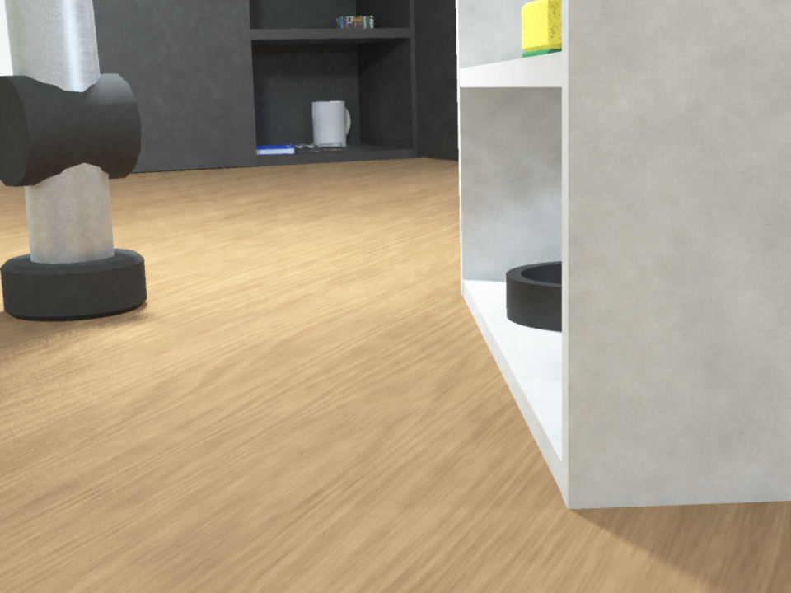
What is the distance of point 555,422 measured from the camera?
43.6 centimetres

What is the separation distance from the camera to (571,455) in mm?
375

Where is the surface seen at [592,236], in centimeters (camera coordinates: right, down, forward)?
(6.3, -1.9, 36.2)

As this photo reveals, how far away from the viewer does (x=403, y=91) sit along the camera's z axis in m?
2.22

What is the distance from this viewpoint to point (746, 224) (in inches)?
14.27

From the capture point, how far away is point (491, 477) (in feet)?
1.35

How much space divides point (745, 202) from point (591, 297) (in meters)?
0.06

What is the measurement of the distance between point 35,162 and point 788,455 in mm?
494

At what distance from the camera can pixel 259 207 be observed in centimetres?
137.5

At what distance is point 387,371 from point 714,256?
0.774ft

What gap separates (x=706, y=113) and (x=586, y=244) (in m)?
0.06

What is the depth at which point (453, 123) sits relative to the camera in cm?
206.7

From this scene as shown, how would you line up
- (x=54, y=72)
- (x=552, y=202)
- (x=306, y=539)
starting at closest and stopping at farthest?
(x=306, y=539)
(x=54, y=72)
(x=552, y=202)

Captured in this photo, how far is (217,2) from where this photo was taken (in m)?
2.00

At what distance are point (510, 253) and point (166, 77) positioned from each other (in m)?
1.37

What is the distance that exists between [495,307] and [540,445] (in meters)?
0.23

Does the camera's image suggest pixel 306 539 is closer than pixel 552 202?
Yes

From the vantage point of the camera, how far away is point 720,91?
35.4cm

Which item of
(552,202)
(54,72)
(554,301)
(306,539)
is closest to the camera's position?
(306,539)

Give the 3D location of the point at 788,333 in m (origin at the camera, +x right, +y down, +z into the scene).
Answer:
(0.129, 0.012, 0.370)

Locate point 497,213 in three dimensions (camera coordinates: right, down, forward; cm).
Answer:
(6.8, -5.5, 75.1)
